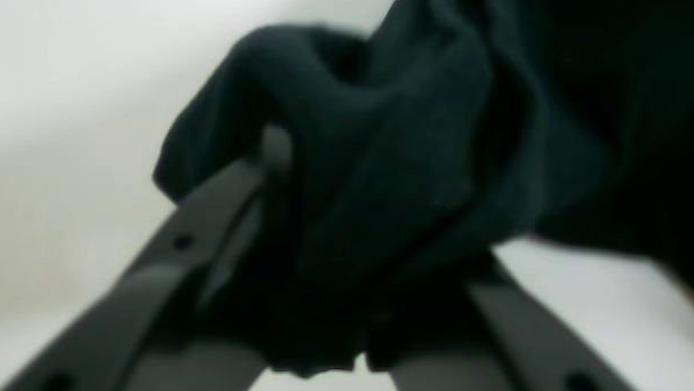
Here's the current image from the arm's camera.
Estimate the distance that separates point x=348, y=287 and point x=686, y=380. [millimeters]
It's about 228 mm.
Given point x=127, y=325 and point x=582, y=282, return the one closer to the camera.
That's point x=127, y=325.
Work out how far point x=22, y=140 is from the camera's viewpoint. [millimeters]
Roughly 287 mm.
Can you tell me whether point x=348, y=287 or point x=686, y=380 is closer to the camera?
It looks like point x=348, y=287 is nearer.
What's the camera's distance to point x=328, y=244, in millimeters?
Approximately 94 mm.
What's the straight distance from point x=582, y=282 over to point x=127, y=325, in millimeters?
About 242 mm.
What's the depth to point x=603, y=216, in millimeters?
Roughly 277 mm from the viewpoint.
